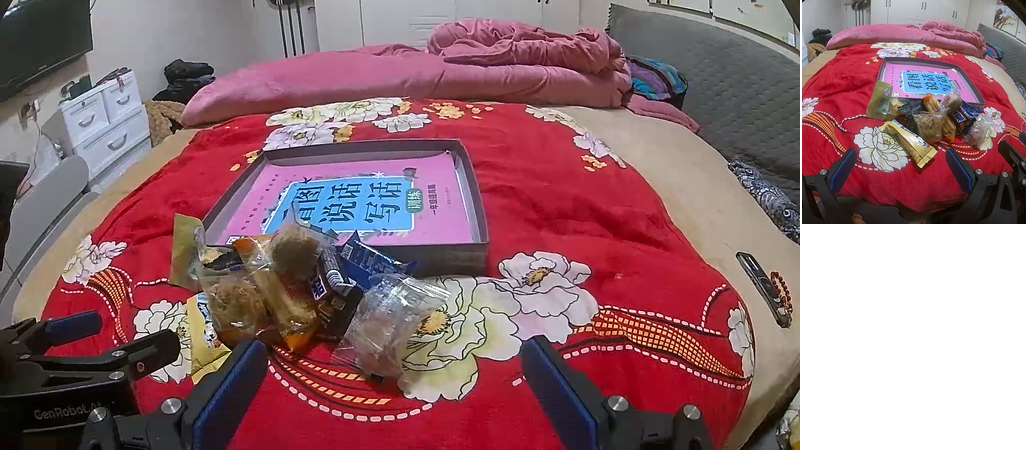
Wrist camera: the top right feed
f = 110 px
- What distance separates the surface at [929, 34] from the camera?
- 0.622 m
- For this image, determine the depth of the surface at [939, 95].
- 0.287 m
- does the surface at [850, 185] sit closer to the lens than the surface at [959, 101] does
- yes
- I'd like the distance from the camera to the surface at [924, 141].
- 0.167 m
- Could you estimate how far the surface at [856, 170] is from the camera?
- 0.132 m
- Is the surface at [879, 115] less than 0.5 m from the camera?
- yes
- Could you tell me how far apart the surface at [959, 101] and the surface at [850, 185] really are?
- 0.237 m
